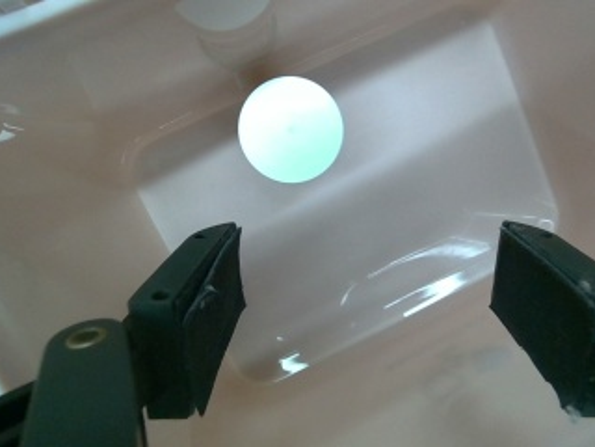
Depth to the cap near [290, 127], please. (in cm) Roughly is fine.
It's 15cm away.
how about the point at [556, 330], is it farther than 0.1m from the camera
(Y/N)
N
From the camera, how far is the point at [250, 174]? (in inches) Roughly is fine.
Estimated at 8in.
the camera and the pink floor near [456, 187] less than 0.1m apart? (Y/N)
N
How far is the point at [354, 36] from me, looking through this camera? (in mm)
It's 202mm away.
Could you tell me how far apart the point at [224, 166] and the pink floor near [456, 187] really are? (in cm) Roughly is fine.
It comes to 13cm.
